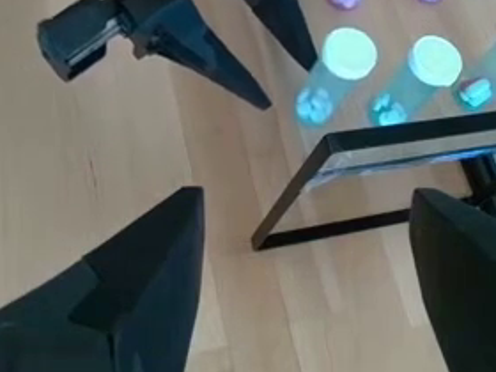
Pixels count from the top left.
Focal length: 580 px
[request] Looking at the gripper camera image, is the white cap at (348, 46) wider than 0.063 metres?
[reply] No
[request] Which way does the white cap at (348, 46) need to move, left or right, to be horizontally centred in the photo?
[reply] Left
